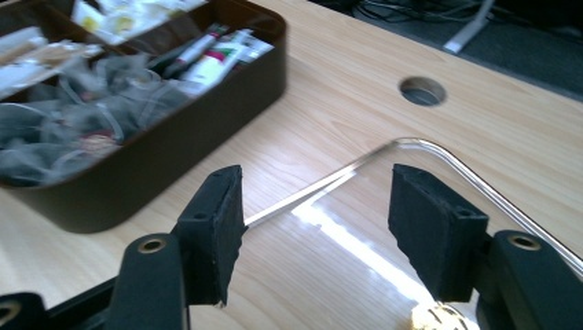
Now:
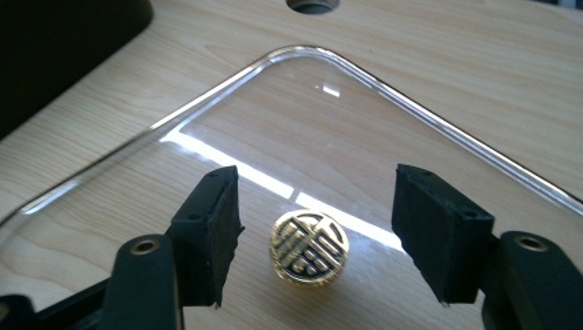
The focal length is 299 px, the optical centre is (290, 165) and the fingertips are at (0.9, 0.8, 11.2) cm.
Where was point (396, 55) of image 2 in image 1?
[499, 158]
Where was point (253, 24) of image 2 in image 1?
[372, 107]
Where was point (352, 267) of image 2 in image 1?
out of view
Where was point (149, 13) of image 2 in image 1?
[283, 84]
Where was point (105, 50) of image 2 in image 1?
[252, 114]
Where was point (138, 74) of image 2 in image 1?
[278, 140]
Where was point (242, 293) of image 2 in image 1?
out of view
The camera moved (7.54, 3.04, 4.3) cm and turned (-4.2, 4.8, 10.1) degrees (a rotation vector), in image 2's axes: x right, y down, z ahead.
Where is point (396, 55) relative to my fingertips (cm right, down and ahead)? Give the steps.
In image 1: (499, 158)
Lens distortion: small
Corrected for the turn = (499, 158) rotated by (4.2, -4.8, -10.1) degrees = (459, 104)
Parallax in x = 459 − 396 = 63 px
Pixels from centre = 459 − 290 = 169 px
Depth = (focal length × move right − pixels from centre × move ahead) ÷ parallax = (299 × 7.54 − 169 × 4.3) ÷ 63 = (2254.46 − 726.7) ÷ 63 = 1527.76 ÷ 63 = 24.3 cm
Right of the camera = (x − centre x) × depth ÷ focal length = (396 − 290) × 24.3 ÷ 299 = 8.6 cm
Down from the camera = (y − centre y) × depth ÷ focal length = (55 − 165) × 24.3 ÷ 299 = -8.9 cm
From the fingertips = (right, down, depth) − fingertips = (8.6, -8.9, 24.3) − (0.9, 0.8, 11.2) = (7.7, -9.7, 13.1) cm
Between the fingers? no
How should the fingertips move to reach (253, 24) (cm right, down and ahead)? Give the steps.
In image 1: (372, 107)
Lens distortion: small
Corrected for the turn = (372, 107) rotated by (4.2, -4.8, -10.1) degrees = (334, 74)
Parallax in x = 334 − 253 = 81 px
Pixels from centre = 334 − 290 = 44 px
Depth = (focal length × move right − pixels from centre × move ahead) ÷ parallax = (299 × 7.54 − 44 × 4.3) ÷ 81 = (2254.46 − 189.2) ÷ 81 = 2065.26 ÷ 81 = 25.5 cm
Right of the camera = (x − centre x) × depth ÷ focal length = (253 − 290) × 25.5 ÷ 299 = -3.2 cm
Down from the camera = (y − centre y) × depth ÷ focal length = (24 − 165) × 25.5 ÷ 299 = -12.0 cm
From the fingertips = (right, down, depth) − fingertips = (-3.2, -12.0, 25.5) − (0.9, 0.8, 11.2) = (-4.1, -12.8, 14.3) cm
Between the fingers? no
